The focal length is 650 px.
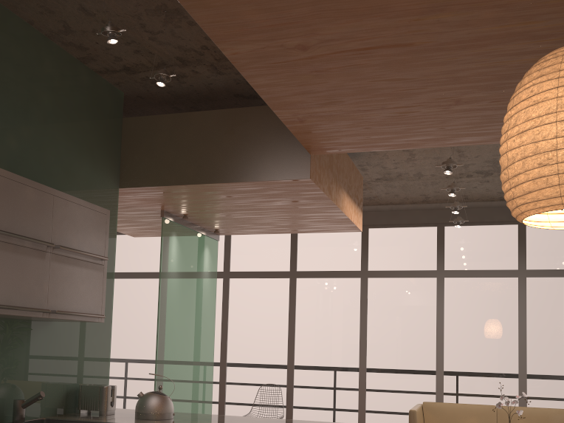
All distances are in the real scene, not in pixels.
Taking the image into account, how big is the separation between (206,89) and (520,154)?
3.85 m

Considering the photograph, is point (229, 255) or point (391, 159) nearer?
point (391, 159)

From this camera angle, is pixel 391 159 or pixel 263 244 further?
pixel 263 244

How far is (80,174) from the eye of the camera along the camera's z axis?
471 centimetres

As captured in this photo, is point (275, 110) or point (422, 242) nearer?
point (275, 110)

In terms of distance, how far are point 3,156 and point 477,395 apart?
653cm

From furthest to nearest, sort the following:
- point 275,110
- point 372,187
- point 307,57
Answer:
1. point 372,187
2. point 275,110
3. point 307,57

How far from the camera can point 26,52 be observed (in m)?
4.25

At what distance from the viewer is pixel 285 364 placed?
29.5 feet

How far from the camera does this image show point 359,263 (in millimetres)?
8994

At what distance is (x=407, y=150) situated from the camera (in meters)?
6.64

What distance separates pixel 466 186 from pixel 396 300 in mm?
1827

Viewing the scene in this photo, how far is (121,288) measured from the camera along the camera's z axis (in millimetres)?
10003

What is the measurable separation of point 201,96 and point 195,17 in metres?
2.52

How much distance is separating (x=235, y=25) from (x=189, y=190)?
239 cm

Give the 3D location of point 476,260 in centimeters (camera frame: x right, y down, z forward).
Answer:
(255, 65, 855)

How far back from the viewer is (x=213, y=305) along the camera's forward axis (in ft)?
22.9

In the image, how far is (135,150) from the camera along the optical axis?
206 inches

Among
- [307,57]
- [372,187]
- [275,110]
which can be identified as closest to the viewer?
[307,57]

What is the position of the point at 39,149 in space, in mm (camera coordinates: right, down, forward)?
(-1574, -398, 4298)

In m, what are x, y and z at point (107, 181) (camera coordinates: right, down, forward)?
(-1.34, -0.22, 5.05)

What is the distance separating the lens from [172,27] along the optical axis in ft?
14.1

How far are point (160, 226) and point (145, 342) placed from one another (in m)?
3.53
